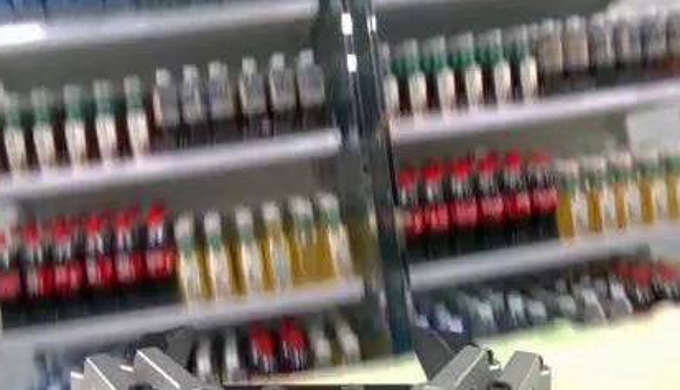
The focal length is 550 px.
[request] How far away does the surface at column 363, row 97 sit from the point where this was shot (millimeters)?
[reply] 1089mm
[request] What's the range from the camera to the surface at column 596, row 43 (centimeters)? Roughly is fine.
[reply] 123cm
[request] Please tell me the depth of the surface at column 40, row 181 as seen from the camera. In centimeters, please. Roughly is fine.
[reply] 97cm
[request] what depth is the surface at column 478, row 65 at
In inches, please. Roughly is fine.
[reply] 46in
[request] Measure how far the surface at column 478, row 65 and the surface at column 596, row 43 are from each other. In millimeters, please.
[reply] 272mm
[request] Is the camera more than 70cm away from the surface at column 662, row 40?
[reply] Yes
